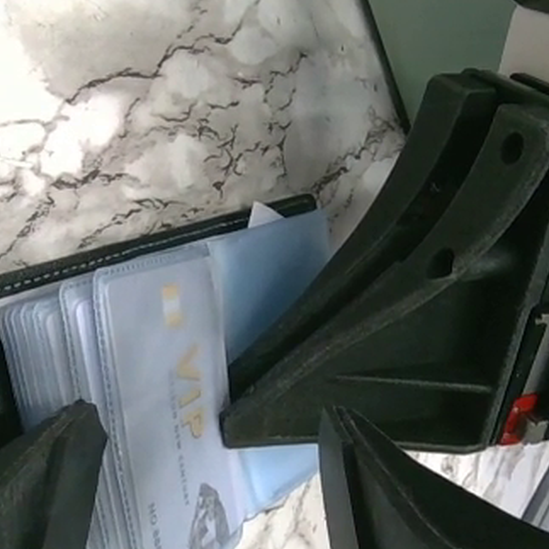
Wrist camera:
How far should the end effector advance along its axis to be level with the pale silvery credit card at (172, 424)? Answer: about 1.5 centimeters
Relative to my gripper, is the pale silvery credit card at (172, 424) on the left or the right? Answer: left
